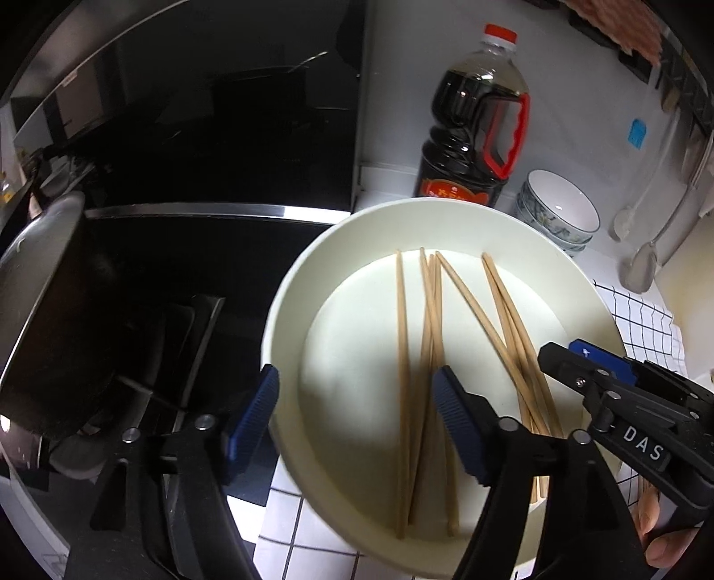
In this image, the depth of point [520, 134] is roughly 7 inches.
From the viewpoint of this photo, point [565, 138] is 10 inches away.
Seen from the camera, point [263, 174] lies at a depth of 11 inches.
The distance from the camera to point [239, 314] comes out to 9 inches.
From point [560, 257] to point [263, 174] it is 13 inches.
Point [560, 257] sits 8 inches from the camera.
